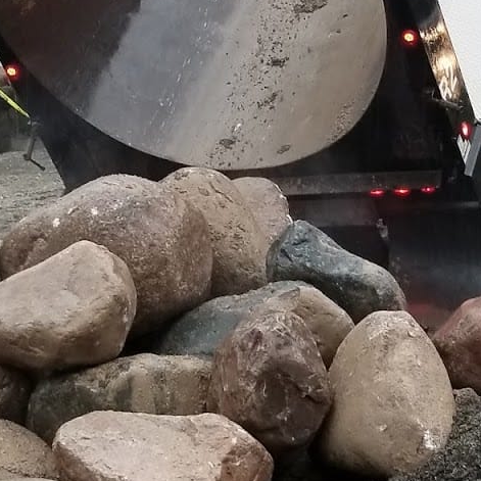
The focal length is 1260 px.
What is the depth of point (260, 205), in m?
4.770
